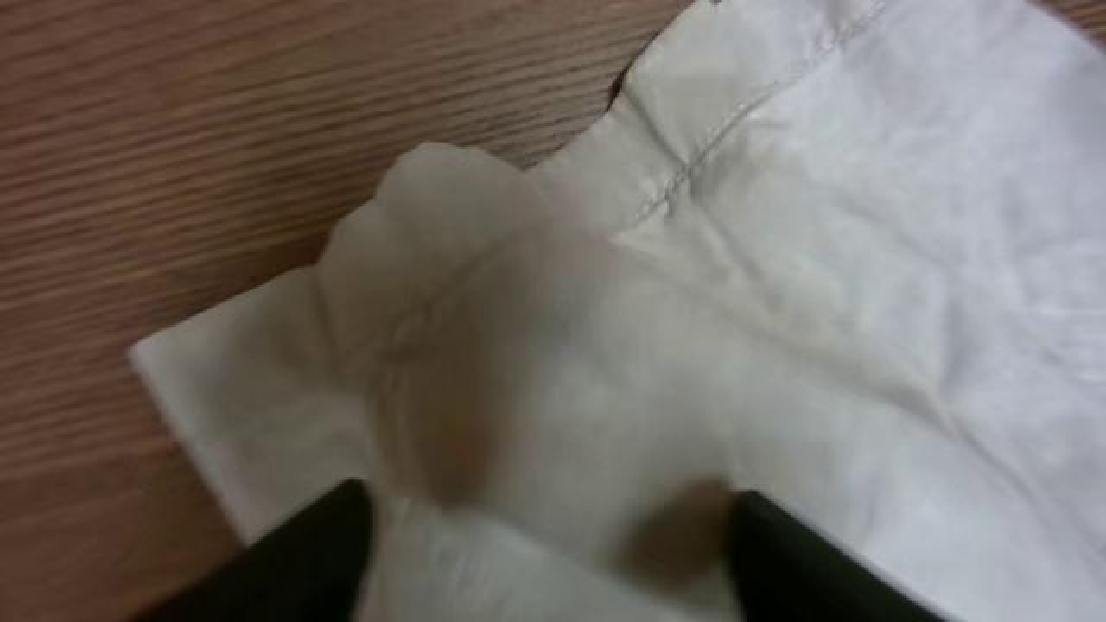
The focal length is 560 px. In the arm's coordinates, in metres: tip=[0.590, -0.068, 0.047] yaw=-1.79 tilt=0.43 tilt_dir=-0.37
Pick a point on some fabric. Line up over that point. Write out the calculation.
Fabric: pixel (766, 301)
Going straight down, the gripper lands at: (543, 470)
Gap right in the picture ≈ 0.056 m
Gap up in the picture ≈ 0.035 m
Picture right, in the arm's axes = (cos(yaw), sin(yaw)) = (cos(-1.79), sin(-1.79)) = (-0.217, -0.976)
Picture up, in the arm's axes = (-sin(yaw), cos(yaw)) = (0.976, -0.217)
Move = gap right × picture right + gap up × picture up = 0.056 × (-0.217, -0.976) + 0.035 × (0.976, -0.217) = (0.022, -0.062) m
Goal = tip + move = (0.590, -0.068) + (0.022, -0.062) = (0.612, -0.130) m
Distance to move = √(0.022² + (-0.062)²) = 0.066 m
Lined up to begin with (within 0.02 m)? 0.066 ≥ 0.02, so no
